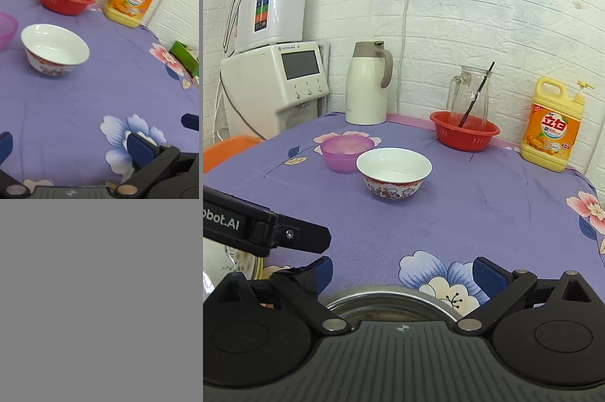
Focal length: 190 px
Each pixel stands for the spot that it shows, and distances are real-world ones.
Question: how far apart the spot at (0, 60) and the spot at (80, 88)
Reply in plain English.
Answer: Measured in 3D, the distance from the spot at (0, 60) to the spot at (80, 88) is 6 inches.

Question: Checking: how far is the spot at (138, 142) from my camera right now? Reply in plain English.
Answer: The distance between the lens and the spot at (138, 142) is 5 inches.

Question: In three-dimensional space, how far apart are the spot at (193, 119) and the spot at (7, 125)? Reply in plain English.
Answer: The spot at (193, 119) and the spot at (7, 125) are 9 inches apart.

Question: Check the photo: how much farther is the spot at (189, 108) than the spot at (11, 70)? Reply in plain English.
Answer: Compared with the spot at (11, 70), the spot at (189, 108) is farther from the lens by 7 inches.

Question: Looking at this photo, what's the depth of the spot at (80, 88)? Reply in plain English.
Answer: The depth of the spot at (80, 88) is 12 inches.

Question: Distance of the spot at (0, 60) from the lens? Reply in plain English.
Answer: The camera depth at the spot at (0, 60) is 11 inches.

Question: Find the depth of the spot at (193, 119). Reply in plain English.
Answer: Seen from the camera, the spot at (193, 119) lies at a depth of 8 inches.

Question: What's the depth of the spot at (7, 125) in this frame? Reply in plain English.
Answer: The picture puts the spot at (7, 125) at a depth of 8 inches.

